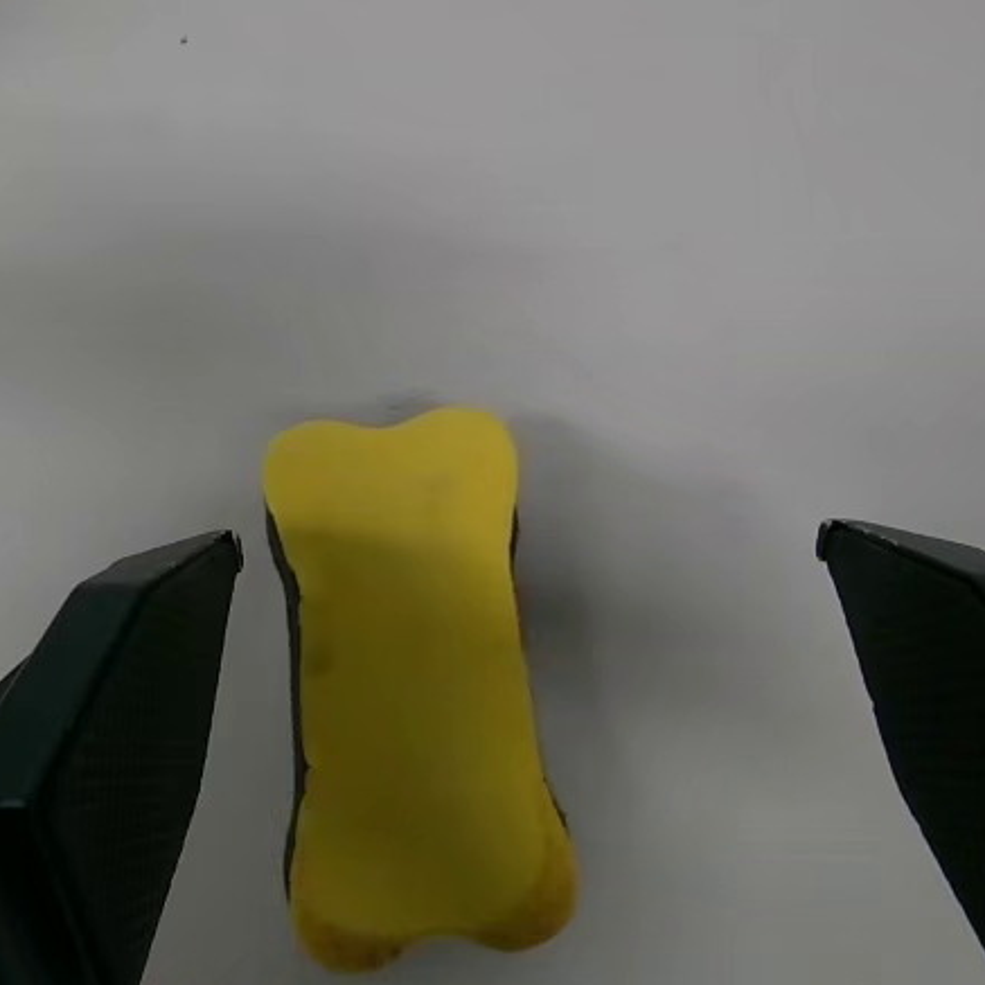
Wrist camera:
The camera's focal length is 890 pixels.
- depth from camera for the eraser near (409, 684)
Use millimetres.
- 115 mm
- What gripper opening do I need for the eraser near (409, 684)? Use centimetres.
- 3.1 cm
